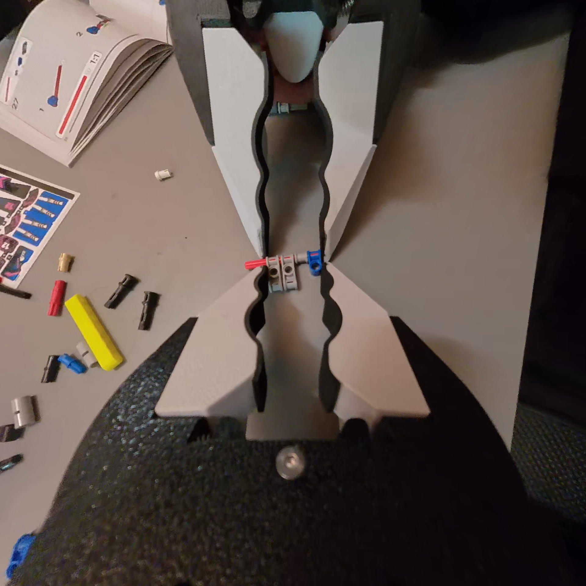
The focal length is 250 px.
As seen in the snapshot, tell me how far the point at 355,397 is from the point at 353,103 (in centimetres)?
11.9

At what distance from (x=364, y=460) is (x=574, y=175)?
0.664 feet

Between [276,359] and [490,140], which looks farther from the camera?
[490,140]

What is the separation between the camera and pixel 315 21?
108mm

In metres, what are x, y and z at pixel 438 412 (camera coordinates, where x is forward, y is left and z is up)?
(0.063, -0.037, -0.031)

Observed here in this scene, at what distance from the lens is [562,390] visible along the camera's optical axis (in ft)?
0.532

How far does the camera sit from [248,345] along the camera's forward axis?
3.24 inches

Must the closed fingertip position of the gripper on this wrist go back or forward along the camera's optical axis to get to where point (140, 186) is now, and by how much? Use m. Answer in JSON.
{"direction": "forward", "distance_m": 0.028}

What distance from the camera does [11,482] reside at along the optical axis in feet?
0.451

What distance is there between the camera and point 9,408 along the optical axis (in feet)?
0.484

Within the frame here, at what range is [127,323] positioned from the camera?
6.12 inches

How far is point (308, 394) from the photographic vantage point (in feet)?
0.449

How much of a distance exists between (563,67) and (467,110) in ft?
0.250

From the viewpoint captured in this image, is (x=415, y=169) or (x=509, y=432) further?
(x=415, y=169)

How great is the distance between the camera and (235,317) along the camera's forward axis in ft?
0.311

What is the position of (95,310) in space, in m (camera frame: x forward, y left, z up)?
(0.160, 0.128, -0.011)

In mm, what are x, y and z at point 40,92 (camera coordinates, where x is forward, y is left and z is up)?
(196, 202, 160)

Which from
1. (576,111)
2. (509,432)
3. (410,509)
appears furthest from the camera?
(576,111)

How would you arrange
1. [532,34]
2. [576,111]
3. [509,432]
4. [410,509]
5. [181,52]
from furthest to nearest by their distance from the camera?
[532,34] → [576,111] → [509,432] → [181,52] → [410,509]

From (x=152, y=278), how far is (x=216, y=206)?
65mm

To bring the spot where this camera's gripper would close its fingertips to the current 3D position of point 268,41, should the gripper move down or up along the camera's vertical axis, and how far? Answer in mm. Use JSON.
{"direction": "up", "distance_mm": 103}

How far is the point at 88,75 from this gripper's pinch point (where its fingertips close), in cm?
21.9

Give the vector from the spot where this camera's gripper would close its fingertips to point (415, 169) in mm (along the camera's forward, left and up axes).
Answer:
(13, -82, 69)

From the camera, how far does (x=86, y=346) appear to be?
0.146 m

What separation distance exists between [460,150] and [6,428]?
1.067 feet

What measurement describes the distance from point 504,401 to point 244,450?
0.474 feet

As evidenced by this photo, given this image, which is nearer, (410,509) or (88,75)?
(410,509)
